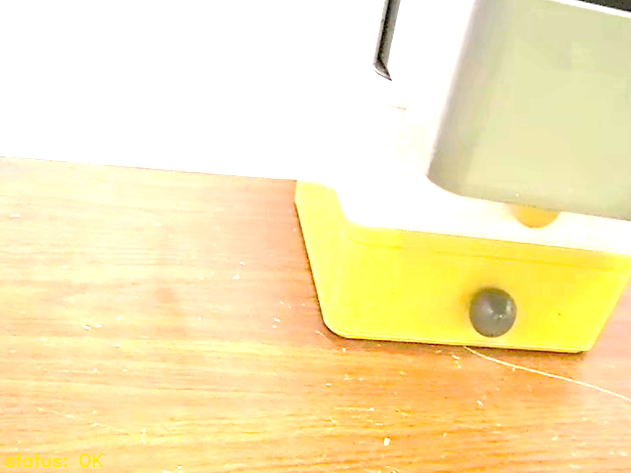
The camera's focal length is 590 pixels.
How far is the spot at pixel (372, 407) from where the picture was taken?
It's roughly 0.329 metres from the lens.
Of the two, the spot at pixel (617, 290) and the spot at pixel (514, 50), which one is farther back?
The farther one is the spot at pixel (617, 290).
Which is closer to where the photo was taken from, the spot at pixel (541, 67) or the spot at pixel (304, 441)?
The spot at pixel (541, 67) is in front.
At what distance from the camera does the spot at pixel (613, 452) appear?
That's 0.331 metres.
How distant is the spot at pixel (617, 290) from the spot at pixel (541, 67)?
approx 0.247 metres
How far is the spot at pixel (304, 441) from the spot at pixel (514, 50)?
That's roughly 0.190 metres.
